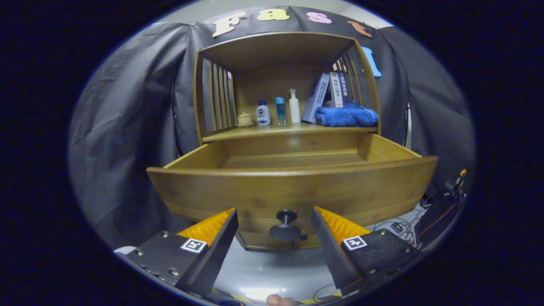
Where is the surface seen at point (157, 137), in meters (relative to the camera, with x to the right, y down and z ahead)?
(-0.640, -0.135, 0.543)

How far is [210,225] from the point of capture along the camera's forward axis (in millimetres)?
100

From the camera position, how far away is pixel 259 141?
482mm

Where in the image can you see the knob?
(285, 225)

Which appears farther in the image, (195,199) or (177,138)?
(177,138)

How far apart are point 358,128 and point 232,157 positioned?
0.452 meters

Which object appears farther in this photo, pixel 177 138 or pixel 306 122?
pixel 177 138

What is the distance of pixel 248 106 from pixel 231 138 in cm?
38.0

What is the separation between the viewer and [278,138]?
0.469 meters

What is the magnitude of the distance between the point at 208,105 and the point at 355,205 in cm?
82.4

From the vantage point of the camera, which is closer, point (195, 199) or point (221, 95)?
point (195, 199)

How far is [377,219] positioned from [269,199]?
0.191 m

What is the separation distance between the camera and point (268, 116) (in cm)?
60.5

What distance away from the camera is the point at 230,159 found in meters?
0.525

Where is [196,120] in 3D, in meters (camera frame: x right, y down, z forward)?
(-0.238, -0.132, 0.362)

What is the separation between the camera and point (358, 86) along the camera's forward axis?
0.364m

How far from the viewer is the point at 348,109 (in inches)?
13.08

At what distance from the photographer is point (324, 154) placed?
1.549 feet
